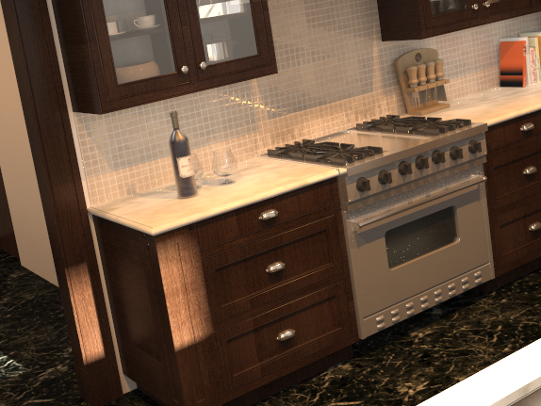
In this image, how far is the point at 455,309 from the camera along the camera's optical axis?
4.31 m

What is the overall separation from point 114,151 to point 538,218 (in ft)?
7.58

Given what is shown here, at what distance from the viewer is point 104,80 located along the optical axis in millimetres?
3318

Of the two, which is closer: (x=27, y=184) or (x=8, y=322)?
(x=8, y=322)

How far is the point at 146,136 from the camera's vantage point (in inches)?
149

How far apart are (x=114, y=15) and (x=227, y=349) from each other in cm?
144

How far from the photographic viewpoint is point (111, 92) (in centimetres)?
334

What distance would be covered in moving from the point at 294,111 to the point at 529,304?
1501 mm

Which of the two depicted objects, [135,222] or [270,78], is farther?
[270,78]

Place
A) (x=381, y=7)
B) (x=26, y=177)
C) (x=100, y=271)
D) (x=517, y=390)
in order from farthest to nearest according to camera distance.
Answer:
1. (x=26, y=177)
2. (x=381, y=7)
3. (x=100, y=271)
4. (x=517, y=390)

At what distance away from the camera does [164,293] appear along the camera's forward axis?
3.26 meters

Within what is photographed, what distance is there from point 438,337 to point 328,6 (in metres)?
1.75

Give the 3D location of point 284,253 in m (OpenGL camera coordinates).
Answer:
(0.06, -0.21, -3.59)

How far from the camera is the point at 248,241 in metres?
3.46

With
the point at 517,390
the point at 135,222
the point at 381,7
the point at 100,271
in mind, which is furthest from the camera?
the point at 381,7

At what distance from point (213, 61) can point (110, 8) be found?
1.75 feet

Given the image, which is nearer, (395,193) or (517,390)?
(517,390)

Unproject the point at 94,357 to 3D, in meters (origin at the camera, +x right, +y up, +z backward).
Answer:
(-0.80, -0.70, -3.79)

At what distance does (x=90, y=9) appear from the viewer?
3243 mm

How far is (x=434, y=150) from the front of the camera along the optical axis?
3.95 metres

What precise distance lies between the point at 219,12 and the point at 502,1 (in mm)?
1856

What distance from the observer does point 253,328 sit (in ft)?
11.6

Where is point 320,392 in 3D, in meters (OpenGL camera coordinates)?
(0.21, -0.81, -3.68)
